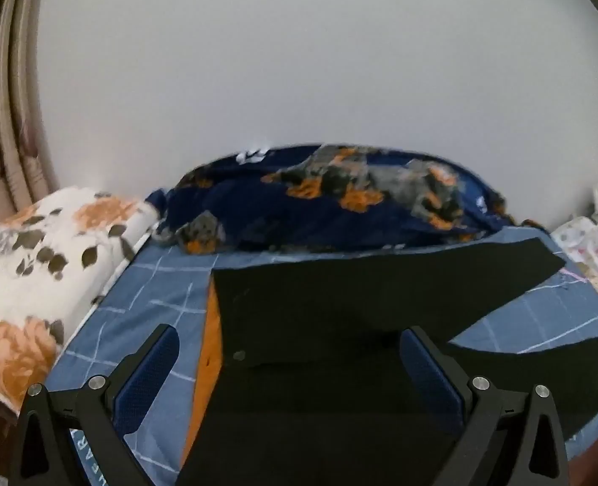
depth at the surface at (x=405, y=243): 51 cm.
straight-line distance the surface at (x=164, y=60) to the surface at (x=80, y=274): 54 cm.
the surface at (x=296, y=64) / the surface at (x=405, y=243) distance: 46 cm.
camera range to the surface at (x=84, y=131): 53 cm.
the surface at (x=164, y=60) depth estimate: 46 cm.
